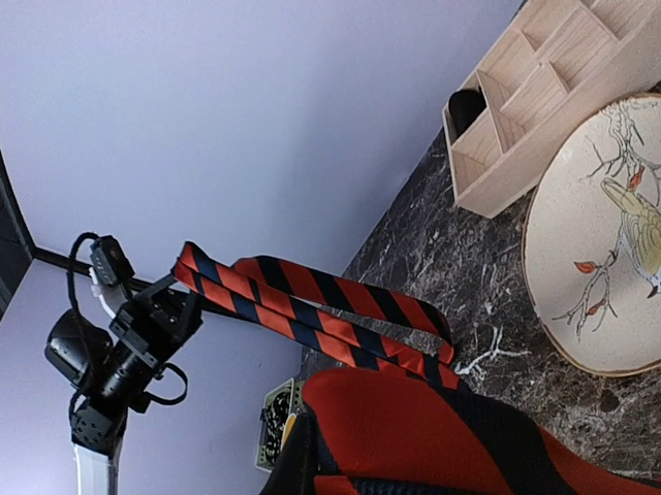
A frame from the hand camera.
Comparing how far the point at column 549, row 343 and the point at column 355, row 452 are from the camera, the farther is the point at column 549, row 343.
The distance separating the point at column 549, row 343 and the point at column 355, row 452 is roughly 25.5 cm.
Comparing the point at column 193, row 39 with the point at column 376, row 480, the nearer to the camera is the point at column 376, row 480.
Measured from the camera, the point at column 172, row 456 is 74.1 cm away.
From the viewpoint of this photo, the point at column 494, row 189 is 32.1 cm away.
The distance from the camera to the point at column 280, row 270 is 32.8 cm.
